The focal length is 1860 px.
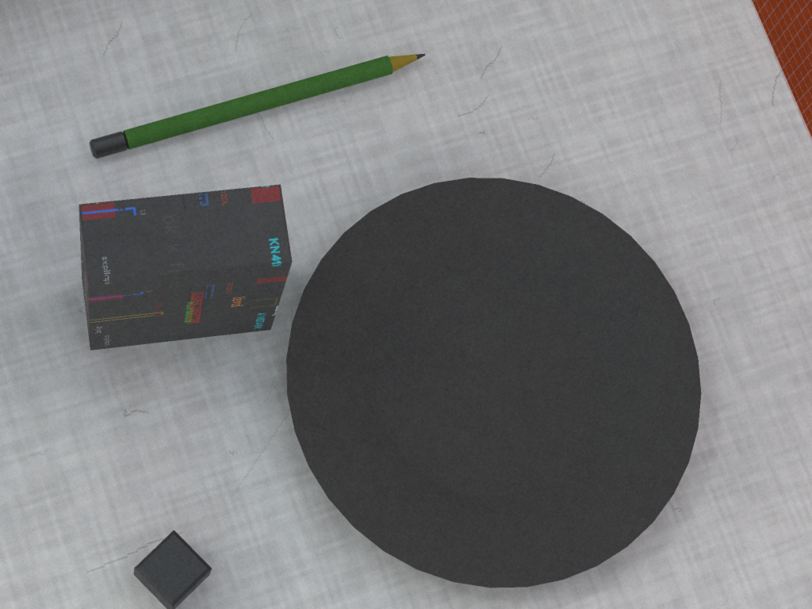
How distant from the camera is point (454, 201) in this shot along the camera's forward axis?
76.8cm

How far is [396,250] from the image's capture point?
0.761 metres

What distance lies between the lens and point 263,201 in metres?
0.671

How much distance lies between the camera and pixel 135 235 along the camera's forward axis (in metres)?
0.660

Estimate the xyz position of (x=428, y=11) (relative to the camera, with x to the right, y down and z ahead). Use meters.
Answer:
(0.010, -0.127, 0.806)

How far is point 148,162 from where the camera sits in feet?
2.517

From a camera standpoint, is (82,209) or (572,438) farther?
(572,438)

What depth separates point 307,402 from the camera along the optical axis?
0.734 metres

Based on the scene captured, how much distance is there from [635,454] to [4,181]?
0.279 m

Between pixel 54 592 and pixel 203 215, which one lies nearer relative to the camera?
pixel 203 215

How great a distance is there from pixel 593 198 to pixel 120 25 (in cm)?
21.3

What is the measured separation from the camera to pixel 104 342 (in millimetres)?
733

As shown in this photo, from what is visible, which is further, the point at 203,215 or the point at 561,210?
the point at 561,210

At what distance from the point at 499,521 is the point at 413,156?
160 mm

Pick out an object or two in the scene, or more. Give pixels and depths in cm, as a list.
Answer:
- plate [493,382]: 75.9 cm
- box [183,266]: 66.0 cm

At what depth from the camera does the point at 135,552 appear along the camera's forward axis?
2.368 ft

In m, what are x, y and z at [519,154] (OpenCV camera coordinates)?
(0.049, -0.064, 0.794)

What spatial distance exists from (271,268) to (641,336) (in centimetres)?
17.6
